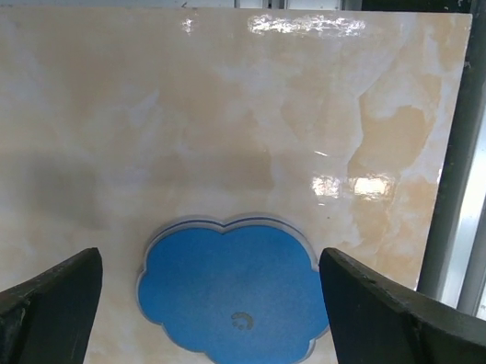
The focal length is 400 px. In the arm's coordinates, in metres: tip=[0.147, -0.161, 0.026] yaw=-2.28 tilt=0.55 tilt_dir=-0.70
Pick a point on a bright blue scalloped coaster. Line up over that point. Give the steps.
Bright blue scalloped coaster: at (230, 283)
Where the gripper would land: (211, 240)
Offset right in the image ~ 0.008 m
Offset up in the image ~ -0.020 m
Image right, in the arm's axes = (cos(yaw), sin(yaw)) = (cos(-2.28), sin(-2.28)) = (-0.651, -0.759)
Image up, in the arm's axes = (-sin(yaw), cos(yaw)) = (0.759, -0.651)
Move = offset right * image right + offset up * image up = 0.008 * (-0.651, -0.759) + (-0.020) * (0.759, -0.651) = (-0.020, 0.007) m
New position = tip + move = (0.147, -0.161) + (-0.020, 0.007) = (0.127, -0.154) m
Length of the move = sqrt((-0.020)**2 + 0.007**2) = 0.021 m
Already lined up (within 0.02 m)? 0.021 >= 0.02, so no
